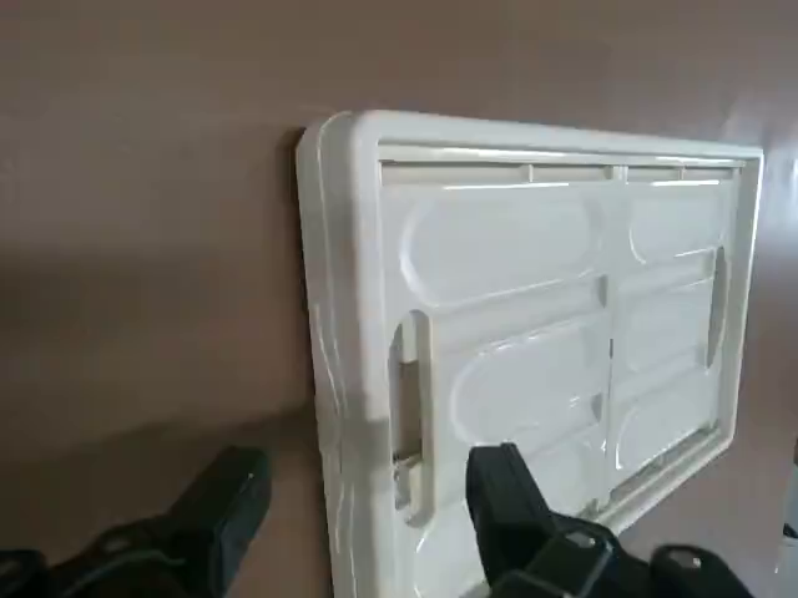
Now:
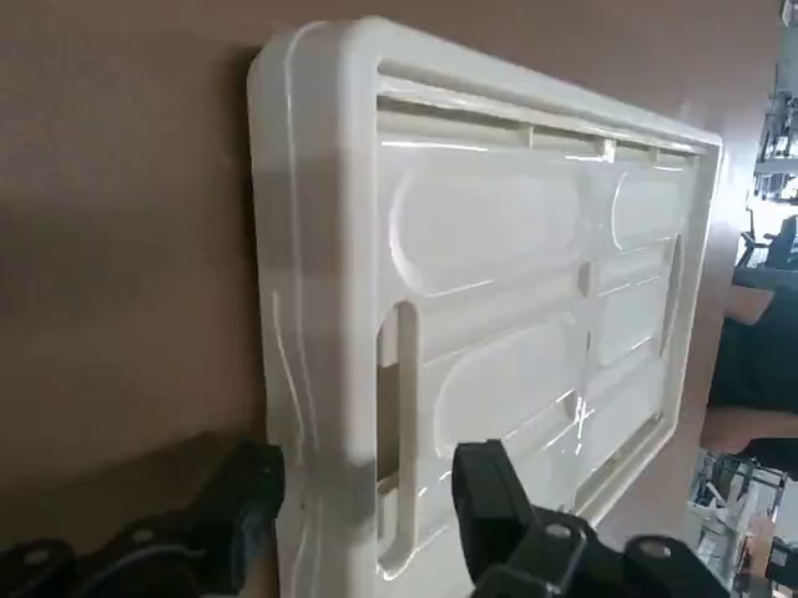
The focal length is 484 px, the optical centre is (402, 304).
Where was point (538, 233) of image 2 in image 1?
[546, 252]
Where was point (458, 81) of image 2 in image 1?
[449, 141]
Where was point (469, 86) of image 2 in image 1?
[460, 143]
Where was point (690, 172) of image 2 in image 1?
[728, 184]
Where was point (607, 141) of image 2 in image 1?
[616, 168]
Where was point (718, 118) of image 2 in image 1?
[780, 125]
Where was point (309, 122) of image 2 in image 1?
[333, 183]
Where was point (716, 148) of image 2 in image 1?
[757, 160]
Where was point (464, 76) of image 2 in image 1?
[453, 137]
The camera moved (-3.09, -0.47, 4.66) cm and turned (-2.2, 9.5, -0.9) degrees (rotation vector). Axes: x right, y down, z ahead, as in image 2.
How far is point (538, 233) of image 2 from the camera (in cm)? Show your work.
Same point in image 1: (546, 252)
Lens distortion: small
With the camera's turn undone = (546, 252) rotated by (2.2, -9.5, 0.9) degrees = (463, 237)
Parallax in x = 463 − 538 = -75 px
Pixels from centre = 463 − 402 = 61 px
Depth = (focal length × move right − pixels from centre × move ahead) / parallax = (484 × (-3.09) − 61 × 4.66) / (-75) = (-1495.56 − 284.26) / (-75) = -1779.82 / (-75) = 23.7 cm
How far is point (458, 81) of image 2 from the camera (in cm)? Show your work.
Same point in image 1: (449, 141)
Lens distortion: small
With the camera's turn undone = (449, 141) rotated by (2.2, -9.5, 0.9) degrees = (371, 121)
Parallax in x = 371 − 458 = -87 px
Pixels from centre = 371 − 402 = -31 px
Depth = (focal length × move right − pixels from centre × move ahead) / parallax = (484 × (-3.09) − (-31) × 4.66) / (-87) = (-1495.56 − (-144.46)) / (-87) = -1351.1 / (-87) = 15.5 cm
